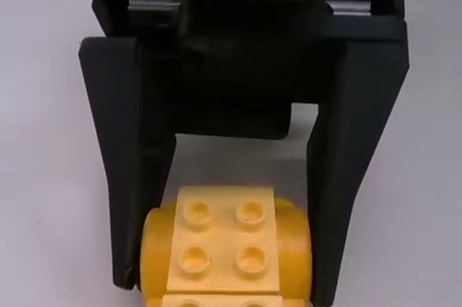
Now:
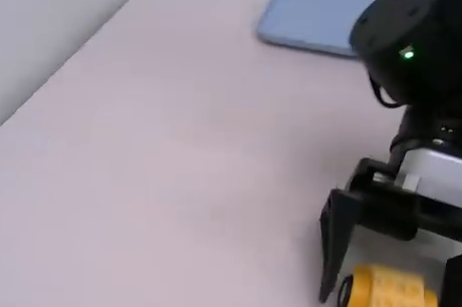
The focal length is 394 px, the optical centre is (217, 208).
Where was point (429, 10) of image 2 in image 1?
moved
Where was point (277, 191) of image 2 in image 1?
[52, 121]
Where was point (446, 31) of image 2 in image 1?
moved
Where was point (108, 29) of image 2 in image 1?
out of view
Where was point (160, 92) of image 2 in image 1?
out of view
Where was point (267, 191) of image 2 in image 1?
[35, 125]
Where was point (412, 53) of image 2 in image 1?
moved
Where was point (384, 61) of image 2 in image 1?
moved
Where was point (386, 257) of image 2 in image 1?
[234, 176]
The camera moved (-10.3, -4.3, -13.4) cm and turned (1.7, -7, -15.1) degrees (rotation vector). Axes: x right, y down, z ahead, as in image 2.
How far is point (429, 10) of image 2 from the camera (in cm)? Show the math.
Same point in image 1: it moved, so can't triangulate
Depth by eye ≈ 22.9 cm
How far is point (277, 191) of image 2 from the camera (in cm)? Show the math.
Same point in image 1: (52, 121)
Lens distortion: small
With the camera's turn undone = (52, 121) rotated by (-1.7, 7, 15.1) degrees = (132, 104)
Parallax in x = 132 − 277 = -145 px
Pixels from centre = 132 − 217 = -85 px
Depth = (focal length × move right − pixels from centre × move ahead) ÷ parallax = (394 × (-10.3) − (-85) × (-13.4)) ÷ (-145) = (-4058.2 − 1139) ÷ (-145) = -5197.2 ÷ (-145) = 35.8 cm
